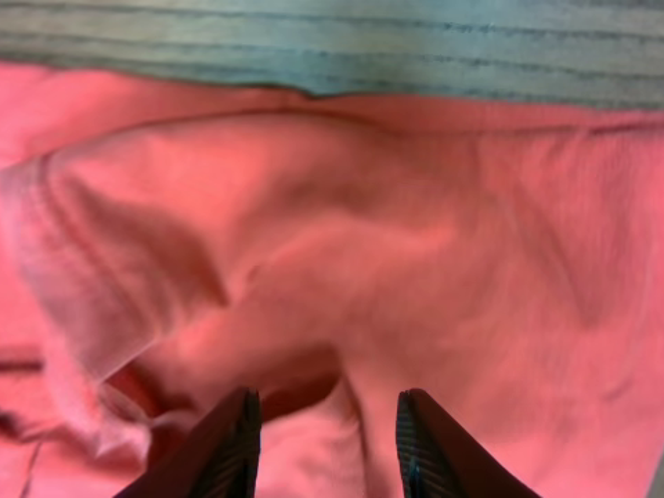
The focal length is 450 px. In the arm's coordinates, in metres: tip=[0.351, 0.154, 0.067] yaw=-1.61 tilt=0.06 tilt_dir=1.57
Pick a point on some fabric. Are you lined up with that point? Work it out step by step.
Fabric: pixel (172, 241)
Spot straight below the gripper: (337, 279)
Offset right in the picture: about -0.055 m
Offset up in the picture: about 0.012 m
Picture right, in the arm's axes = (cos(yaw), sin(yaw)) = (cos(-1.61), sin(-1.61)) = (-0.039, -0.999)
Picture up, in the arm's axes = (-sin(yaw), cos(yaw)) = (0.999, -0.039)
Move = offset right * picture right + offset up * picture up = -0.055 * (-0.039, -0.999) + 0.012 * (0.999, -0.039) = (0.014, 0.054) m
Target = tip + move = (0.351, 0.154) + (0.014, 0.054) = (0.365, 0.208) m
Length of the move = sqrt(0.014^2 + 0.054^2) = 0.056 m
Lined up (within 0.02 m)? 0.056 >= 0.02, so no
